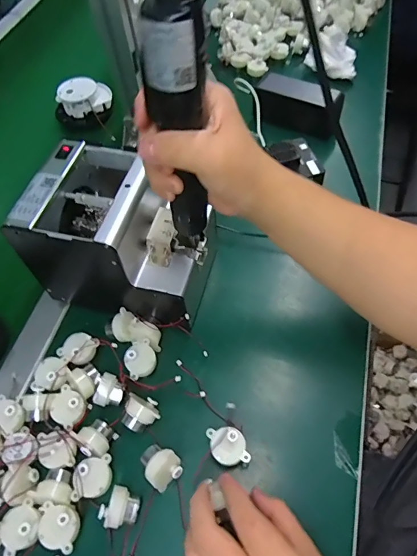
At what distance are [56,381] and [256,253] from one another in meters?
0.270

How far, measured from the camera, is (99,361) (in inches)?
17.47

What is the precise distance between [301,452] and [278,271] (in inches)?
8.00

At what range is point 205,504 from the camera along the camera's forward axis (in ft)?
1.056

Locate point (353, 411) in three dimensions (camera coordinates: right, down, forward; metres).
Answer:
(0.147, 0.135, 0.410)

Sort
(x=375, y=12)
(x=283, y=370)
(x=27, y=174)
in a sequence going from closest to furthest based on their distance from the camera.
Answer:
(x=283, y=370) < (x=375, y=12) < (x=27, y=174)

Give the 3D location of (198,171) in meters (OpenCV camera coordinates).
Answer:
(-0.007, -0.078, 0.297)

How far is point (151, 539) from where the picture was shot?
36.4 cm

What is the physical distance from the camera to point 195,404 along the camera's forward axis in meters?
0.415

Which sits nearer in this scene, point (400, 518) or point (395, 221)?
point (395, 221)

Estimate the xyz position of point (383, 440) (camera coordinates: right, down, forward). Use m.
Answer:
(0.379, 0.353, 0.879)

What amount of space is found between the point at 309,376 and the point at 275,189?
0.689 feet

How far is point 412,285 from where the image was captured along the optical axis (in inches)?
14.09

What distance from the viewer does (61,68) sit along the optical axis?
0.946 metres

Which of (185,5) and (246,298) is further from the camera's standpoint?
(246,298)

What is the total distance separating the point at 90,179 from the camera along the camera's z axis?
44.7 centimetres

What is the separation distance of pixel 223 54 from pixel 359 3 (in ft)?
0.981

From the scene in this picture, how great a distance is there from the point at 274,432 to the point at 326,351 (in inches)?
4.20

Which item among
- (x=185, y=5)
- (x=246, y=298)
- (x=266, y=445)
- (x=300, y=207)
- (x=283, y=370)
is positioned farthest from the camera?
(x=246, y=298)

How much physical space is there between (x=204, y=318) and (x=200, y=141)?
0.231 metres

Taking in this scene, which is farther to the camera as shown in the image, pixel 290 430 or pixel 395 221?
pixel 290 430

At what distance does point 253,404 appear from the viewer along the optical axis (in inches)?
16.43

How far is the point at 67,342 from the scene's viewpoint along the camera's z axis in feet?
1.442
